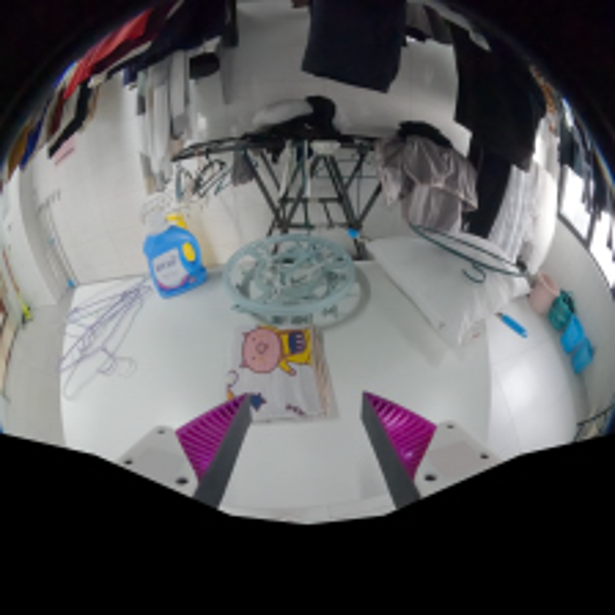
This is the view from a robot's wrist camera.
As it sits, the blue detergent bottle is 20.9 cm tall.
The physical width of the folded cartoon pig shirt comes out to 17.5 cm.
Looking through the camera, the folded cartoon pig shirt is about 43.0 cm away.
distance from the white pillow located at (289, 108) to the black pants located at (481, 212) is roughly 119.2 cm
